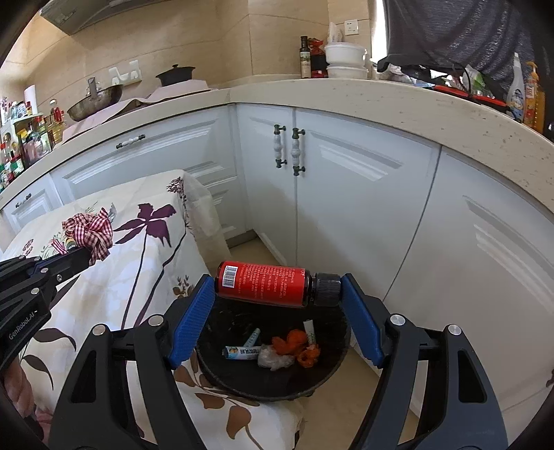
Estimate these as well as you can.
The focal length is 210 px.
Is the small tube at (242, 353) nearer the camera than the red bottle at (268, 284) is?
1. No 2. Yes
1
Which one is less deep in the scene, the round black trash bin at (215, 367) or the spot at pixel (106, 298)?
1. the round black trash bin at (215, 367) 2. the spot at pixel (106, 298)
2
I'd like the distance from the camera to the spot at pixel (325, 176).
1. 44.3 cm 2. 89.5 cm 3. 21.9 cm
1
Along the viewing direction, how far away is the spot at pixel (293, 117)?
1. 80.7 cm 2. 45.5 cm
2
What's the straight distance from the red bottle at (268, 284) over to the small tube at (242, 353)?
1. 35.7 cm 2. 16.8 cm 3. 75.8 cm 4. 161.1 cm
1
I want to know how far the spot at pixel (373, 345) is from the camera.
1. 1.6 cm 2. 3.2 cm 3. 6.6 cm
3
